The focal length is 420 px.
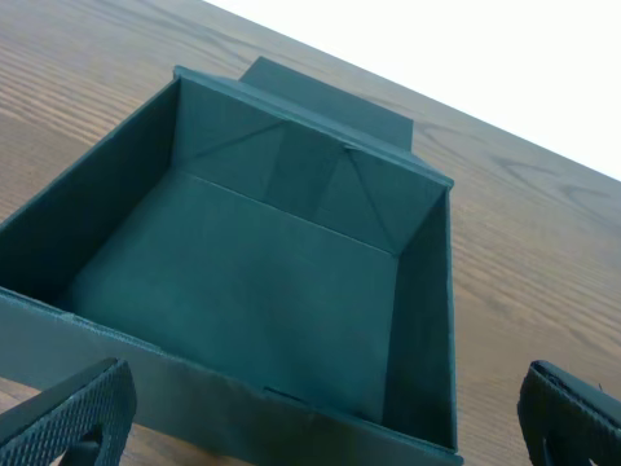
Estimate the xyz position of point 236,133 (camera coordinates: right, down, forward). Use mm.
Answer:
(-51, -68, 292)

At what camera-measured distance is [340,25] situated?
58.3 cm

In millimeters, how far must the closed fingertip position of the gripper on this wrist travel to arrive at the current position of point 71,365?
130

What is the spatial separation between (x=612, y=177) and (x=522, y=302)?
0.392 m

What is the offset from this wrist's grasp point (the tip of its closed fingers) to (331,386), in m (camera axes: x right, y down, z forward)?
(0.010, 0.056, 0.150)

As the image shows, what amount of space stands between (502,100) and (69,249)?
0.579 meters

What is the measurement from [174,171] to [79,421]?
0.266m

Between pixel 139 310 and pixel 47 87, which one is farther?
pixel 47 87

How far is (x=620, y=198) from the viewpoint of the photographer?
557 millimetres

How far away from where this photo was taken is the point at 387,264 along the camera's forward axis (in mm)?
327

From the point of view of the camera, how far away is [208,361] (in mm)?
233

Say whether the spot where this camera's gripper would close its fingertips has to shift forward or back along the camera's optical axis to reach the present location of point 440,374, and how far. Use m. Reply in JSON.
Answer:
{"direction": "forward", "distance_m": 0.094}

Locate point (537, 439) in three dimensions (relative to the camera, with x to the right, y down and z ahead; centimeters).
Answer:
(4.8, 4.4, 8.6)

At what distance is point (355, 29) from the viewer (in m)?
0.582

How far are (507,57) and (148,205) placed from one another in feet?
1.676

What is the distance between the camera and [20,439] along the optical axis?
0.207 ft

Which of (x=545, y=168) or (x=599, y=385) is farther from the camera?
(x=545, y=168)

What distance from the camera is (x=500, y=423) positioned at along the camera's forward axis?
0.262 meters

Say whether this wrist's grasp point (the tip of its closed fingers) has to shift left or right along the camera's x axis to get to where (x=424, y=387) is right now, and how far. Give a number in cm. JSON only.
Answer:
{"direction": "right", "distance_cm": 5.3}

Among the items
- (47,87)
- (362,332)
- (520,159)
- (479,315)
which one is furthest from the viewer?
(520,159)

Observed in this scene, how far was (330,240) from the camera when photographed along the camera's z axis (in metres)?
0.325

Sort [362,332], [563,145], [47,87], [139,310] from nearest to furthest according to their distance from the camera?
[139,310]
[362,332]
[47,87]
[563,145]

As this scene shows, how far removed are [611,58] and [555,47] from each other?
0.072 metres

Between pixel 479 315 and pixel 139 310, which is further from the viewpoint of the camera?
pixel 479 315

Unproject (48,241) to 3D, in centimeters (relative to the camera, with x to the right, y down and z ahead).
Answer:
(-12.4, 0.4, 20.1)

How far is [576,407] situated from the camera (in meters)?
0.073

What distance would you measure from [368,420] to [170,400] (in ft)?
0.381
